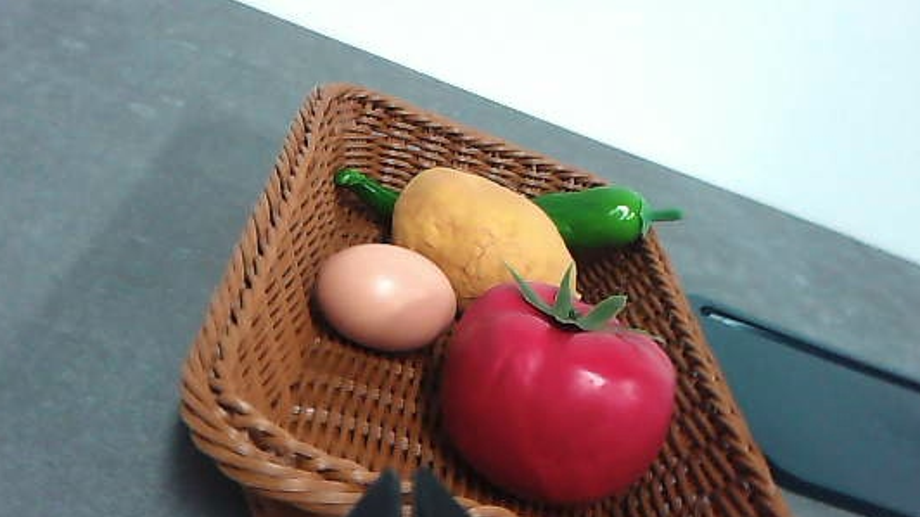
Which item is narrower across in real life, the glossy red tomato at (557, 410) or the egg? the egg
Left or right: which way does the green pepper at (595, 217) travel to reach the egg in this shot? left
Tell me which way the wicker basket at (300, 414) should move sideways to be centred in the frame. right
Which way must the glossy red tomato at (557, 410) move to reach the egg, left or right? left
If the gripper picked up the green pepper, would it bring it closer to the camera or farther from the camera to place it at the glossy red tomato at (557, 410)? closer
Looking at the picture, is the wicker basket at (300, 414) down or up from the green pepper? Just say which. down
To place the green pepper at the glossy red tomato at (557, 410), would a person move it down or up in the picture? down
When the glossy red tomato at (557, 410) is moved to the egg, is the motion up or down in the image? up
